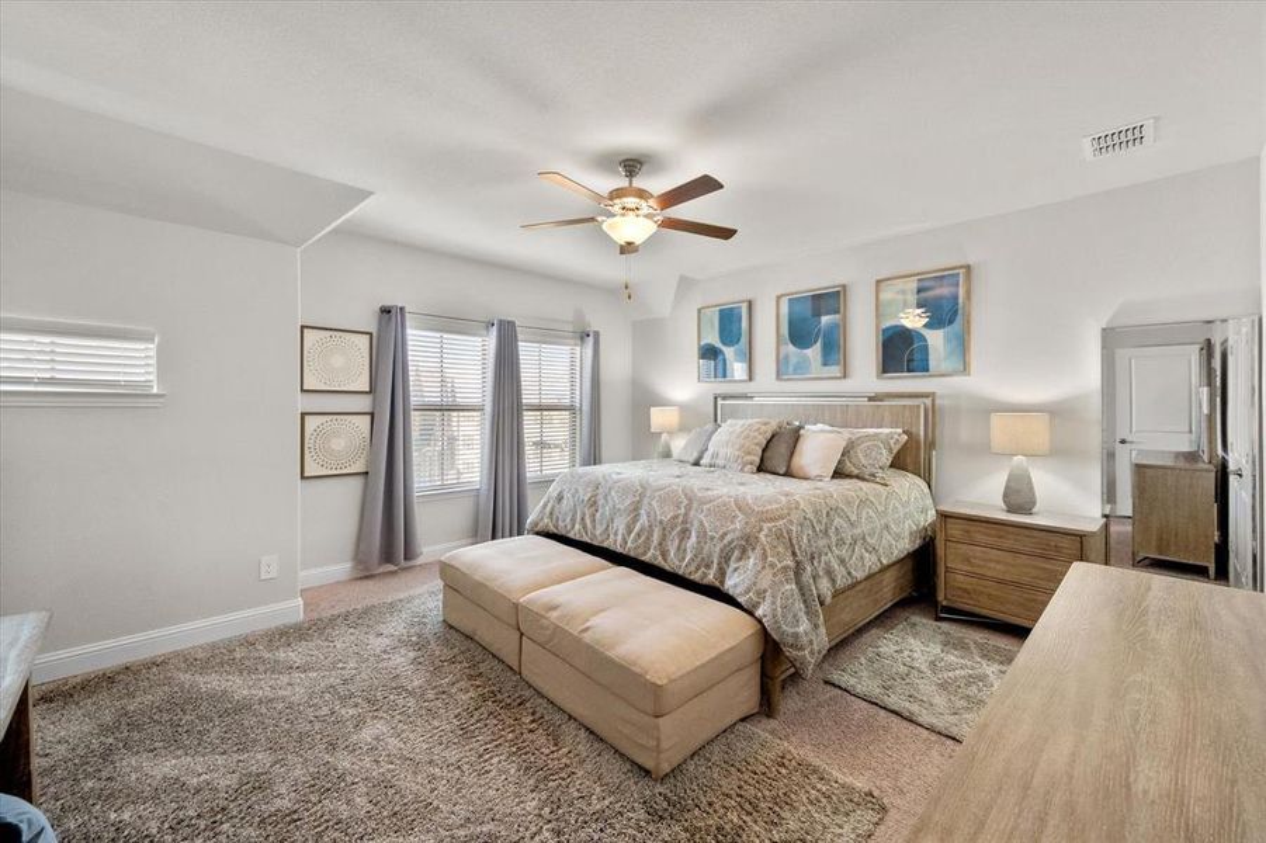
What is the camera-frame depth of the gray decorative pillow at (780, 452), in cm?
371.3
